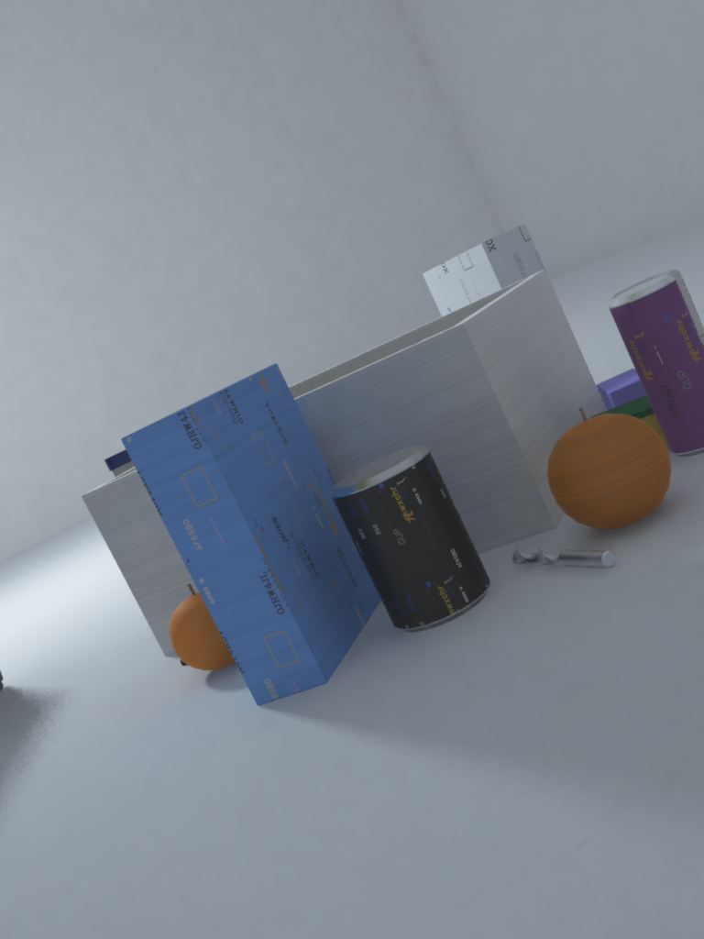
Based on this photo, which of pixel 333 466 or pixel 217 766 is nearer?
pixel 217 766

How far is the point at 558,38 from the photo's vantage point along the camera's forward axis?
3.65m

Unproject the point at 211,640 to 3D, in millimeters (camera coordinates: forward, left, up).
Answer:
(779, 110, -134)

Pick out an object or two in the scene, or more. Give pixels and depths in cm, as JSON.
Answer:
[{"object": "can", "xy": [412, 539], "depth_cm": 65.2}]

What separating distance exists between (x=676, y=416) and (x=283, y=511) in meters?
0.31

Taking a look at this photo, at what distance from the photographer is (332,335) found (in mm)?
3911

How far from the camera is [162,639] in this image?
93.3 cm

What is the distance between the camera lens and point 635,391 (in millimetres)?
1002

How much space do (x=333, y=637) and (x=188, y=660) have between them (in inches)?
6.32

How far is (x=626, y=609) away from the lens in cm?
54.9

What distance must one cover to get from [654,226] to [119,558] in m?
3.23

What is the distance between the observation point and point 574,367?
3.164 feet

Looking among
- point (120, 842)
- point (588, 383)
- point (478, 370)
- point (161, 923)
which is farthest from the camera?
point (588, 383)

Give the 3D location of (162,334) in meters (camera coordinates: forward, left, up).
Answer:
(3.593, 0.682, 0.487)

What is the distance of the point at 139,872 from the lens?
513mm

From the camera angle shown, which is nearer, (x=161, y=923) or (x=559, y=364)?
(x=161, y=923)

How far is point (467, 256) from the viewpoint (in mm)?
1101

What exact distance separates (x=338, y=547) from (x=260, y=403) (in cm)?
12.4
